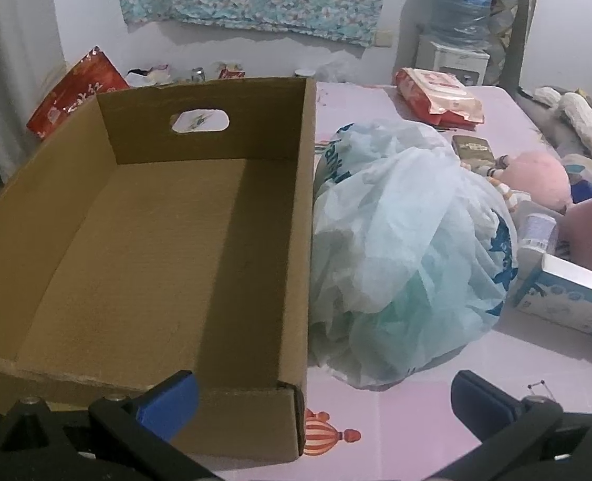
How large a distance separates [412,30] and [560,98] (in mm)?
1189

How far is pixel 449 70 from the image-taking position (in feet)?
4.77

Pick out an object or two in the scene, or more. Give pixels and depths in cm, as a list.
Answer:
- cardboard box (153, 261): 35.7 cm

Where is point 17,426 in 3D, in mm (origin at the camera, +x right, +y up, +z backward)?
(-70, -42, -69)

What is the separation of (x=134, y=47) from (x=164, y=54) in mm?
161

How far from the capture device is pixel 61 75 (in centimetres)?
115.5

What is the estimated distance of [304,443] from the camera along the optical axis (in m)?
0.21

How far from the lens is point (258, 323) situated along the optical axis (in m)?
0.30

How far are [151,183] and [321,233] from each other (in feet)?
0.91

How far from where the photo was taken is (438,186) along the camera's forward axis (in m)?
0.25

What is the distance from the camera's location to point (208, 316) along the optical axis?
310 millimetres

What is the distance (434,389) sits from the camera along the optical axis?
10.16 inches

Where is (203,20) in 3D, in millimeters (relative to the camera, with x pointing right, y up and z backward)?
(-425, 989, -1527)

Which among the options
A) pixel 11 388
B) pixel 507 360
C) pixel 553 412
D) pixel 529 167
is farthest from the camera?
pixel 529 167

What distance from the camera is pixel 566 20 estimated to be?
51.86 inches

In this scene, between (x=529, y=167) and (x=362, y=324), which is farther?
(x=529, y=167)

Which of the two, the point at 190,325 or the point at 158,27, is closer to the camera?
the point at 190,325

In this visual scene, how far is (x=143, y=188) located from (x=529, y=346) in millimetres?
439
